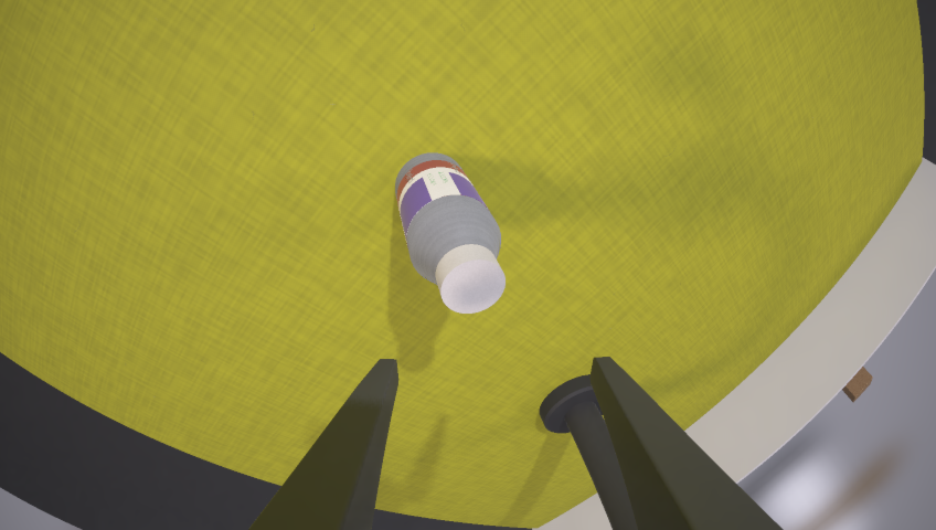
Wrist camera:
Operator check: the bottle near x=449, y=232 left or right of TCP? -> left
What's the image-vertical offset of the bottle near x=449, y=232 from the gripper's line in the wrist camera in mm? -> up by 31
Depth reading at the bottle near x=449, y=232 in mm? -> 193
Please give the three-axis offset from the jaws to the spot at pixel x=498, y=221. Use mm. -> right by 13, up by 6, forward by 179
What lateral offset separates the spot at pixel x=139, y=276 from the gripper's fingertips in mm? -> left by 263
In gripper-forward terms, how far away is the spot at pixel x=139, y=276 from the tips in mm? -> 112
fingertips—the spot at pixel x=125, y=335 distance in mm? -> 337
